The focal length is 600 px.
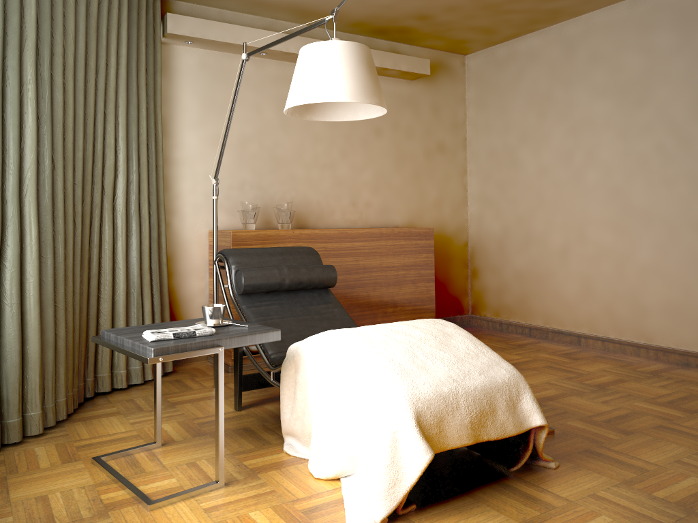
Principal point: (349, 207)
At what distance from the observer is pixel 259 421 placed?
2.84m

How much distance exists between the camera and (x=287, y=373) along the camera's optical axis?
2498mm

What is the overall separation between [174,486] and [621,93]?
148 inches

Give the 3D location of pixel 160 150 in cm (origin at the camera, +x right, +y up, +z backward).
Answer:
(-119, 36, -380)

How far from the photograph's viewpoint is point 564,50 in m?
4.64

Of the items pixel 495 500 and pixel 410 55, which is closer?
pixel 495 500

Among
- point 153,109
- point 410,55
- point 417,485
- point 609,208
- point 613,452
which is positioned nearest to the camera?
point 417,485

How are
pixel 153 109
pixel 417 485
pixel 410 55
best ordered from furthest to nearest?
pixel 410 55, pixel 153 109, pixel 417 485

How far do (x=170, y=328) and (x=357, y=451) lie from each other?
32.5 inches

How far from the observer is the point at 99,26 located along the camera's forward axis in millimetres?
3254

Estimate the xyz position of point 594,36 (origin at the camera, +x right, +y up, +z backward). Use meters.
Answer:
(1.80, 1.26, -4.42)

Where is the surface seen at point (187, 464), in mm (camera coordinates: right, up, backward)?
(-624, -997, -2329)

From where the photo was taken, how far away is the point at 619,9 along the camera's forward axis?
14.0 ft

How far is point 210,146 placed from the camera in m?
4.22

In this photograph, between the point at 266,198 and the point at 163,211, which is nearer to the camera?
the point at 163,211

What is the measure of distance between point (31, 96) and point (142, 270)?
1259 mm

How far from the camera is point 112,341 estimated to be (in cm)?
226

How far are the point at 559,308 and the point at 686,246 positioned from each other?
110 centimetres

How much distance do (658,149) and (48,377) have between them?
383 centimetres

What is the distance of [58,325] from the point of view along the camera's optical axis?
9.32ft

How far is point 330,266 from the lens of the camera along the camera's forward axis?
3.35 m

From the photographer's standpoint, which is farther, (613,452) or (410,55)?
(410,55)

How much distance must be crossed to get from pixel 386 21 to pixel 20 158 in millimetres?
2862
